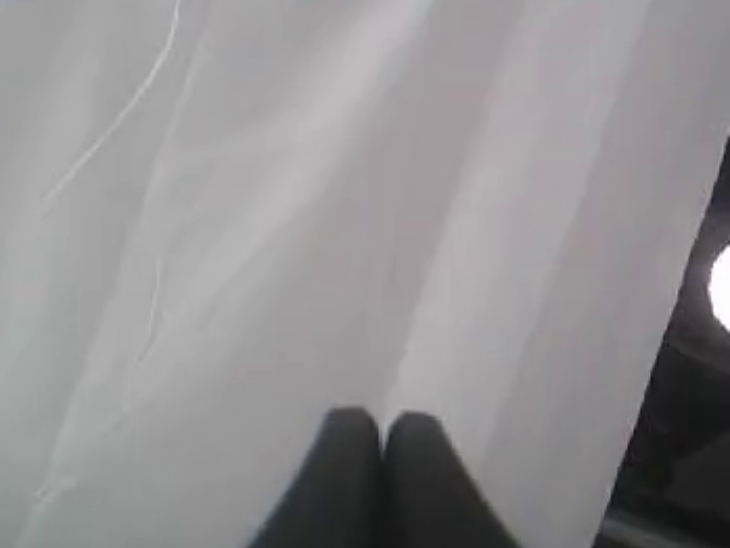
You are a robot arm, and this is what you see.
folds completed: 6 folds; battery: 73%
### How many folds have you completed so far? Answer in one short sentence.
I have completed 6 folds.

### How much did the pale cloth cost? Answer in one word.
Unknown

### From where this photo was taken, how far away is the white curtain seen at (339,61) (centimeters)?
68.8

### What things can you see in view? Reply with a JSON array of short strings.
["pale hanging fabric", "dark gripper fingers", "bright round light", "dark background"]

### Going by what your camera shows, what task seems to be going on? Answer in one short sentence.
You seem to be handling or approaching a sheet of pale fabric, though the exact task isn't clear.

